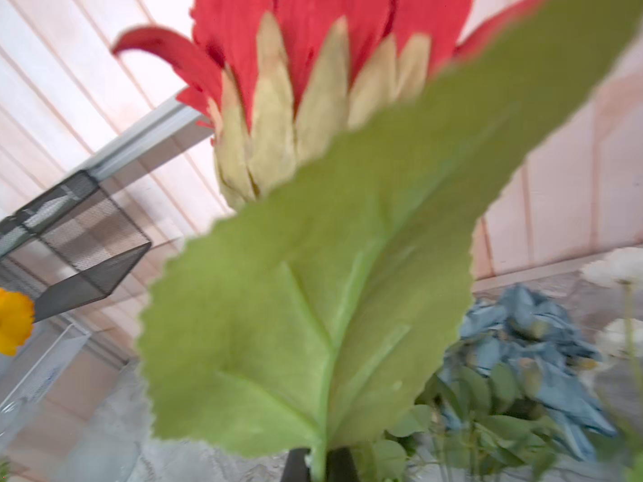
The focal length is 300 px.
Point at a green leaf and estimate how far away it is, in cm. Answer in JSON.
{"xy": [415, 420], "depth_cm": 29.6}
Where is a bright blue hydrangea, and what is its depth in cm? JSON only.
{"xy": [523, 326], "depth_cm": 30.5}
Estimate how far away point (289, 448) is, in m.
0.076
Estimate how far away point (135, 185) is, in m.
0.480
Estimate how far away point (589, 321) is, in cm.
33.8
